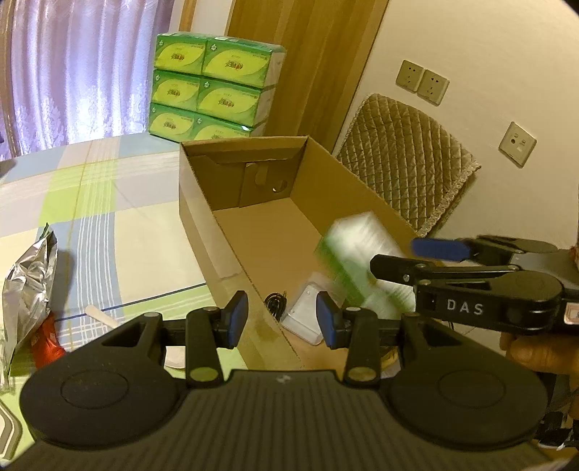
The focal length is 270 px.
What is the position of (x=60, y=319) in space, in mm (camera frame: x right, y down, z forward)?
(-265, 103, 226)

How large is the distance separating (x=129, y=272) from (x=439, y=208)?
684 mm

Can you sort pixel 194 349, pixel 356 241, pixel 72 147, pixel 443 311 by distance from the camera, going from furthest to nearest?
pixel 72 147 > pixel 356 241 > pixel 443 311 > pixel 194 349

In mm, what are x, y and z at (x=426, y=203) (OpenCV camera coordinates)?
(378, -78, 643)

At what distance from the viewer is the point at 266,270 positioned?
1.222ft

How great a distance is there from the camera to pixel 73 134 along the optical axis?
3.462 ft

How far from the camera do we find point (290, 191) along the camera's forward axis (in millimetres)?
491

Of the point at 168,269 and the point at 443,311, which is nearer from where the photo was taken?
the point at 443,311

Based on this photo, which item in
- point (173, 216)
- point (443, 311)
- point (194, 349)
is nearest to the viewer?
point (194, 349)

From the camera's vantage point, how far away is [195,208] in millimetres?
285

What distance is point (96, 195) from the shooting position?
0.381 meters

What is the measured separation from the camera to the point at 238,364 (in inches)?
10.41

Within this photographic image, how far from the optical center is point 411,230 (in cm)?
29.6

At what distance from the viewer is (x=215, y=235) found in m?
0.239

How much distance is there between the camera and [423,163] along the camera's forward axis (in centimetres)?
64.0

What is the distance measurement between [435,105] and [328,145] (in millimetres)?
432

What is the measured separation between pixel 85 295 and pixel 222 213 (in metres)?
0.246

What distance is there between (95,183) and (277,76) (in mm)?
414

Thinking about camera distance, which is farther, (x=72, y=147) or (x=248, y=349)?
(x=72, y=147)

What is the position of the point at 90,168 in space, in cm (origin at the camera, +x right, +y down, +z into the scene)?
(-38.5, -12.7, 42.6)

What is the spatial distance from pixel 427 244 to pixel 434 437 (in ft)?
0.696

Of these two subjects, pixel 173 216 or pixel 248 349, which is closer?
pixel 248 349
